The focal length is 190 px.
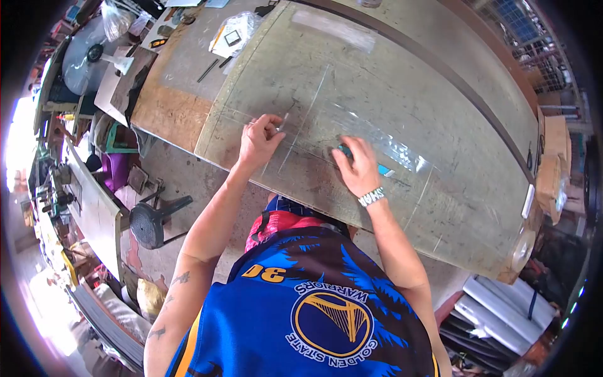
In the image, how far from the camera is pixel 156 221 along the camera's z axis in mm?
945

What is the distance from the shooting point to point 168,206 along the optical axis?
4.417 feet

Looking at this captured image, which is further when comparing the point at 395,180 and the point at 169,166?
the point at 169,166

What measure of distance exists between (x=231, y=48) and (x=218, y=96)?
16.8 cm

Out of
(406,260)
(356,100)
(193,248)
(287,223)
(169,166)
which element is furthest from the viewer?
(169,166)

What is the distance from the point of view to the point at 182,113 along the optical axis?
468mm

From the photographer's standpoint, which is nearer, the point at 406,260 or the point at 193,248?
the point at 193,248

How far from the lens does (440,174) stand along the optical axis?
484 millimetres

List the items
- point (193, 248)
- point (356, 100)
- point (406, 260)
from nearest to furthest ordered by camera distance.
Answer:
point (193, 248) → point (406, 260) → point (356, 100)

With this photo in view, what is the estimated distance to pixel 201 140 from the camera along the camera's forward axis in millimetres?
463

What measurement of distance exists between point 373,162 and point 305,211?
0.326m

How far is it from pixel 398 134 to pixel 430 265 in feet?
5.204

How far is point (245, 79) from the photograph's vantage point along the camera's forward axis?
0.439 metres

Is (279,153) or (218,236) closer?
(218,236)

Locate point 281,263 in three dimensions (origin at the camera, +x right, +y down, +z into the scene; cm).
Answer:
(-4.0, 13.0, 30.6)

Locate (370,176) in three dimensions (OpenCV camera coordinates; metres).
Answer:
(0.131, -0.020, 0.373)

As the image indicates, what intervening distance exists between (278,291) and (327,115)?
15.93 inches

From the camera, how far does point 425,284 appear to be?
30.4 centimetres

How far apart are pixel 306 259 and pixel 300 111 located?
341 millimetres

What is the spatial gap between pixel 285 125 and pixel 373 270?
0.380 metres

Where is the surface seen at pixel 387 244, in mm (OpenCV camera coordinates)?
(169, 120, 358)

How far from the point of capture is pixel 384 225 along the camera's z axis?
14.22 inches

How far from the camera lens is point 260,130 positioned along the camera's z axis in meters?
0.395
